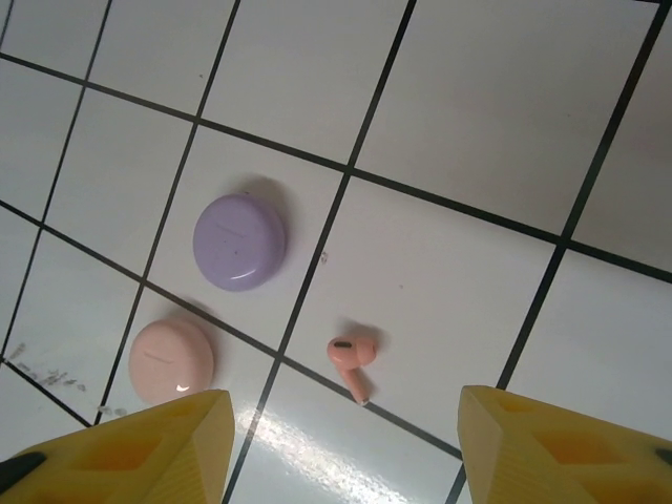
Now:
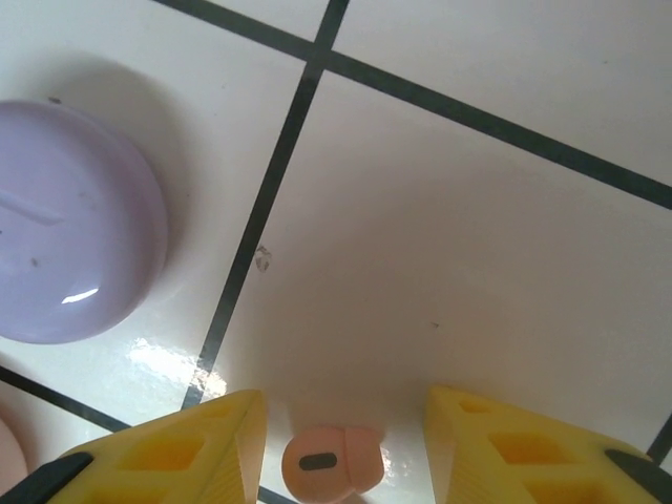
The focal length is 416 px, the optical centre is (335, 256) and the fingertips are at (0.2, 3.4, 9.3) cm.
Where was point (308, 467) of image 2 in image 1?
[337, 346]
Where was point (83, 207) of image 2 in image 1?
[255, 231]
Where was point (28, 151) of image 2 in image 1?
[238, 211]
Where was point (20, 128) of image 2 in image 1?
[236, 203]
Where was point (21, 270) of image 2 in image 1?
[230, 256]
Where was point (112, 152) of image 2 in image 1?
[266, 211]
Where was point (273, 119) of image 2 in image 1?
[329, 196]
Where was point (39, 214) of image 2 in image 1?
[239, 234]
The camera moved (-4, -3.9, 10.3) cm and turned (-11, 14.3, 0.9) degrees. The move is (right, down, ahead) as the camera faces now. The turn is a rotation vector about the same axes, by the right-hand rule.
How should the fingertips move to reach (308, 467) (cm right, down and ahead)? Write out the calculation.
In image 1: (337, 346)
Lens distortion: small
With the camera's turn undone = (337, 346) rotated by (11, -14.3, -0.9) degrees = (233, 267)
Shift in y = 267 - 467 = -200 px
Pixels from centre = 267 - 256 = 11 px
Depth = (focal length · move down - pixels from centre · move ahead) / shift = (416 · (-3.9) - 11 · 10.3) / (-200) = (-1622.4 - 113.3) / (-200) = -1735.7 / (-200) = 8.7 cm
Right of the camera = (x - centre x) · depth / focal length = (308 - 335) · 8.7 / 416 = -0.6 cm
Down from the camera = (y - centre y) · depth / focal length = (467 - 256) · 8.7 / 416 = 4.4 cm
From the fingertips = (right, down, depth) - fingertips = (-0.6, 4.4, 8.7) - (0.2, 3.4, 9.3) = (-0.8, 1.0, -0.6) cm
Would closing now pinch that exact spot? yes
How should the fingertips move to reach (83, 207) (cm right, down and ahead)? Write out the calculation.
In image 1: (255, 231)
Lens distortion: small
With the camera's turn undone = (255, 231) rotated by (11, -14.3, -0.9) degrees = (133, 145)
Shift in y = 145 - 207 = -62 px
Pixels from centre = 145 - 256 = -111 px
Depth = (focal length · move down - pixels from centre · move ahead) / shift = (416 · (-3.9) - (-111) · 10.3) / (-62) = (-1622.4 - (-1143.3)) / (-62) = -479.1 / (-62) = 7.7 cm
Right of the camera = (x - centre x) · depth / focal length = (83 - 335) · 7.7 / 416 = -4.7 cm
Down from the camera = (y - centre y) · depth / focal length = (207 - 256) · 7.7 / 416 = -0.9 cm
From the fingertips = (right, down, depth) - fingertips = (-4.7, -0.9, 7.7) - (0.2, 3.4, 9.3) = (-4.9, -4.3, -1.6) cm
Would closing now pinch that exact spot? no
